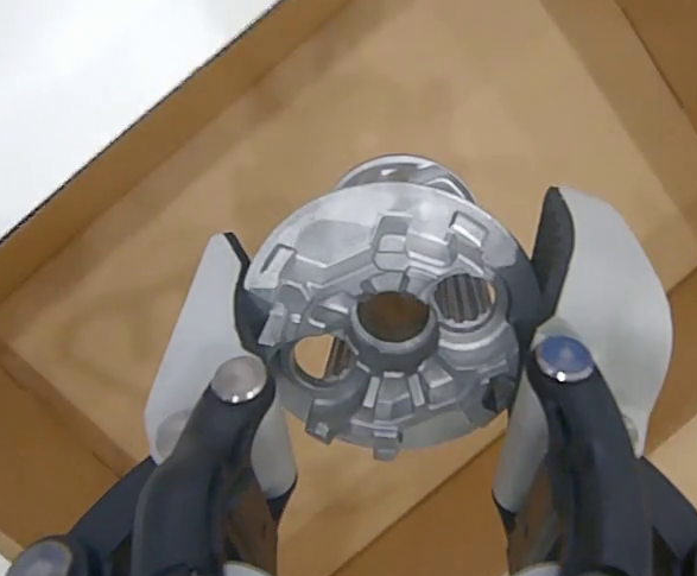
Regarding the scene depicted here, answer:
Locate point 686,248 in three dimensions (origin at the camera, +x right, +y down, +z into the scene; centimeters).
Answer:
(16.9, -1.5, 26.7)

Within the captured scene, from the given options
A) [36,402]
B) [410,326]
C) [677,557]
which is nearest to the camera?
[677,557]

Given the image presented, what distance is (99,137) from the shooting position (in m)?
0.238

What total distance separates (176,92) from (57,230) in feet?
0.245

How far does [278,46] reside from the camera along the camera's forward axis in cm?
20.7

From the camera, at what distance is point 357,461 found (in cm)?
29.1

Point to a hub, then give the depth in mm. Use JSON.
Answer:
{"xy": [387, 324], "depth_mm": 116}

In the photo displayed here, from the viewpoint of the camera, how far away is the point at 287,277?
11.0cm

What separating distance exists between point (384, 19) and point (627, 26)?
109 millimetres

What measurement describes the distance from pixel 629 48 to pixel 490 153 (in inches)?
3.13

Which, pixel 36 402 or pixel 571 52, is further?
pixel 36 402

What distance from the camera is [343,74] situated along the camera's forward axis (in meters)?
0.231

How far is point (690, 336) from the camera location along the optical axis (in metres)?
0.252

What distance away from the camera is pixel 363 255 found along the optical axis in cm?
10.7

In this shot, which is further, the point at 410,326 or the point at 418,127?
the point at 418,127

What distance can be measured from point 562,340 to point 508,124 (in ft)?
0.580

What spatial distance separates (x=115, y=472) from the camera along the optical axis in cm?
27.8

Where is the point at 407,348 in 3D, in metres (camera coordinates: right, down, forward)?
(0.011, 0.013, 0.114)
